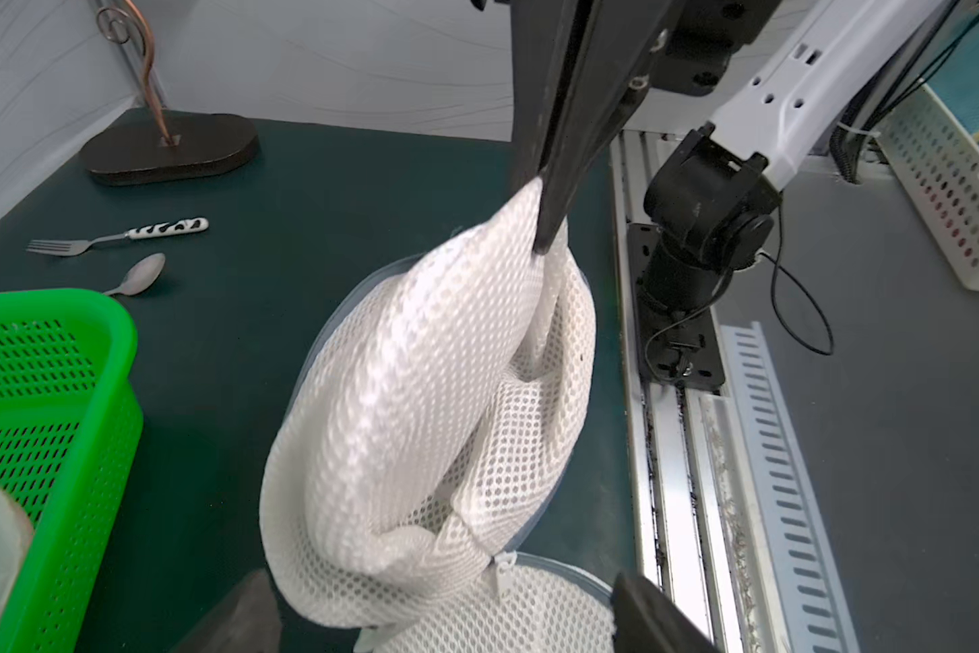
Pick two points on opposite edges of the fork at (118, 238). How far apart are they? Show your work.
Real span ≈ 19.1 cm
Edges: (28, 251), (208, 227)
Span in the image = √((208 - 28)² + (251 - 227)²) = 182 px
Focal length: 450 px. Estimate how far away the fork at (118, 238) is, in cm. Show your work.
Depth = focal length × real span / span in the image = 450 × 19.1 / 182 = 47.2 cm
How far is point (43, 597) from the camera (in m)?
0.22
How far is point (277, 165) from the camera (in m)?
0.60
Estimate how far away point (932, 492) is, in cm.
34.1
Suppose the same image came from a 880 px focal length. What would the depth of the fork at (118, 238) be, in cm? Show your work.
Depth = focal length × real span / span in the image = 880 × 19.1 / 182 = 92.4 cm
